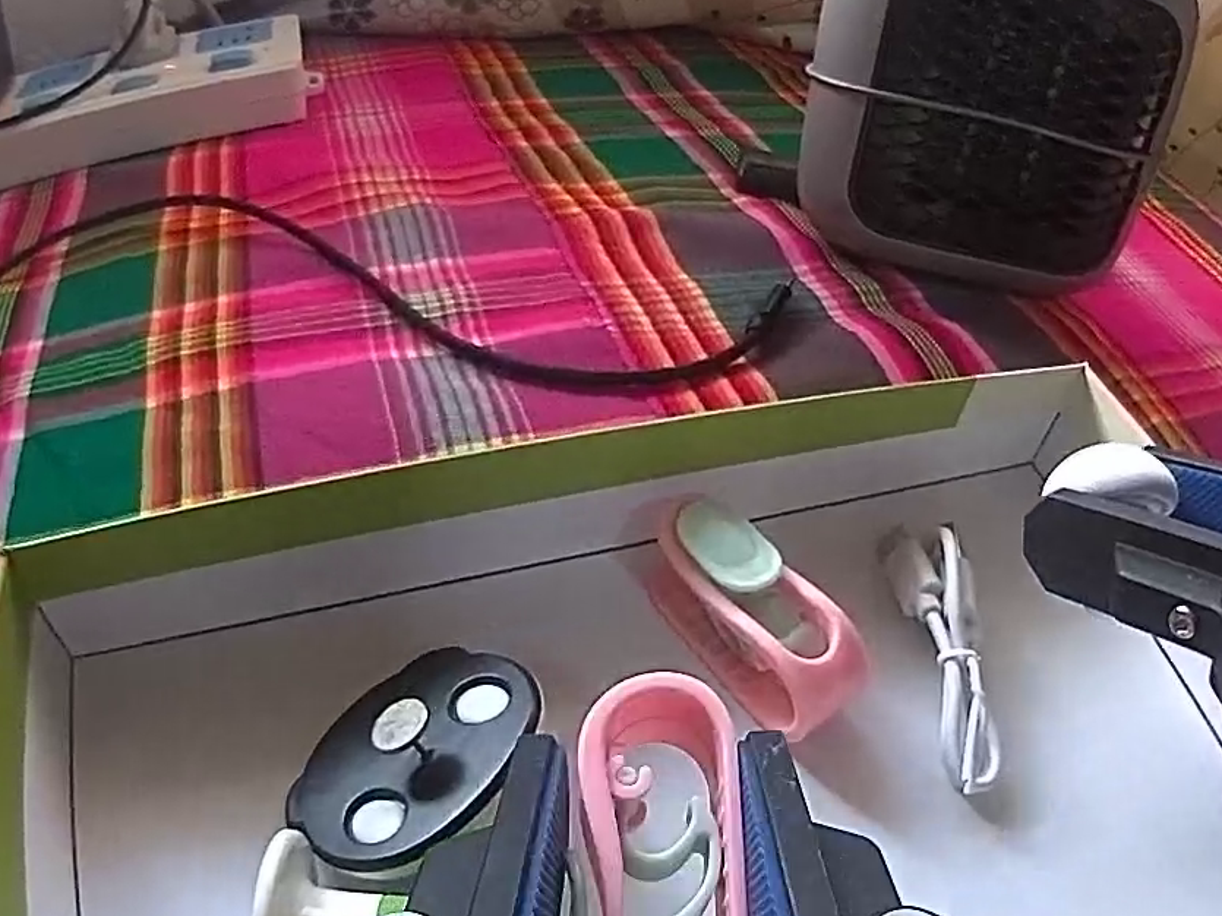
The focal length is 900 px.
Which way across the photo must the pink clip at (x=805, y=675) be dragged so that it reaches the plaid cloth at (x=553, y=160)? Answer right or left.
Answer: Left
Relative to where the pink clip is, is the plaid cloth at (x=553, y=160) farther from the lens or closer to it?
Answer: Farther
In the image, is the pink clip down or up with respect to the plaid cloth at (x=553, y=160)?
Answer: Down
